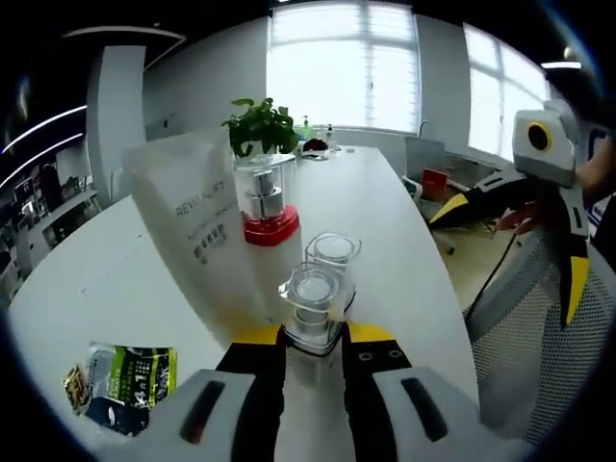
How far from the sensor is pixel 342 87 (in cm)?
184.9

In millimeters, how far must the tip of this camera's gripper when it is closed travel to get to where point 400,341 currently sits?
125

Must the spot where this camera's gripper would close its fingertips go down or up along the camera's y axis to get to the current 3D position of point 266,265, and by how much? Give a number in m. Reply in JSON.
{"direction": "up", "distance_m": 0.029}

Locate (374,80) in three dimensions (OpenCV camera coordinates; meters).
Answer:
(0.690, -1.664, 1.728)

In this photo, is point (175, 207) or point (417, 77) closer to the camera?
point (175, 207)

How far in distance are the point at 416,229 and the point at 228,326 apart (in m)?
0.381

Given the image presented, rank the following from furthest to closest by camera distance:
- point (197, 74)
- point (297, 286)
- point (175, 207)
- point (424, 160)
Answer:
point (197, 74) > point (424, 160) > point (297, 286) > point (175, 207)

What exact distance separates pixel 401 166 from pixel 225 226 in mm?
2412

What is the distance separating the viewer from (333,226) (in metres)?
0.389

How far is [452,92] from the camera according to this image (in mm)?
1500

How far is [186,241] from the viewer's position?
0.066m

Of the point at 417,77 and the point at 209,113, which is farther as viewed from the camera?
the point at 209,113

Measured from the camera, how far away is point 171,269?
2.55 inches

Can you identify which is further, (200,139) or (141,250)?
(141,250)

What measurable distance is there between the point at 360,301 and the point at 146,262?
364mm

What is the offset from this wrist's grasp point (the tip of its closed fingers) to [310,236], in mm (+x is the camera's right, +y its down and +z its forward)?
(-1, -40, 235)

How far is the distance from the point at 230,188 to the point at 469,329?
0.938 feet

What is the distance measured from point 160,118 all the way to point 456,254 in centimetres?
434.1

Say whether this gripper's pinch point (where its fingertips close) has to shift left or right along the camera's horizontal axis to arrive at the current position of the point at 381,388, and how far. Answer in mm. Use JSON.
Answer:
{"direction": "right", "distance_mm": 25}

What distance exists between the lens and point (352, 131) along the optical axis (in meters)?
2.051

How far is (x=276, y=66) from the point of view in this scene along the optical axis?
182.4 centimetres

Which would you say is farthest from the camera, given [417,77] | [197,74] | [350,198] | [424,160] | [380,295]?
[197,74]

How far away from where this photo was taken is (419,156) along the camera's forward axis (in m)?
1.445

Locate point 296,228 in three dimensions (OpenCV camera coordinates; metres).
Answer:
(-0.010, -0.001, 0.135)

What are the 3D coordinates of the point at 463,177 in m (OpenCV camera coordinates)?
(1.641, -0.576, 1.715)

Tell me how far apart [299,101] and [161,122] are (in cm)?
231.6

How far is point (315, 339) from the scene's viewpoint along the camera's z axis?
90mm
